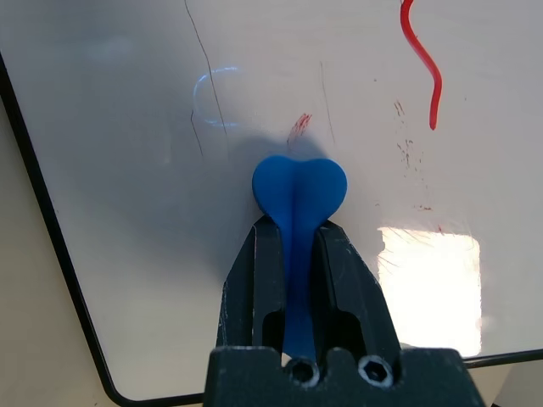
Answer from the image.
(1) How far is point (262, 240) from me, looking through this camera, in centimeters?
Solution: About 9.9 cm
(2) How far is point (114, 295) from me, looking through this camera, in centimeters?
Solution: About 12.9 cm
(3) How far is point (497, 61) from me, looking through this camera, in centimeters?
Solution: About 12.4 cm
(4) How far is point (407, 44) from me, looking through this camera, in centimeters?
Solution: About 11.8 cm
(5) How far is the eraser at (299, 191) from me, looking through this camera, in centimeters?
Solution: About 10.9 cm
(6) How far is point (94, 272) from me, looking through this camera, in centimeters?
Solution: About 12.5 cm
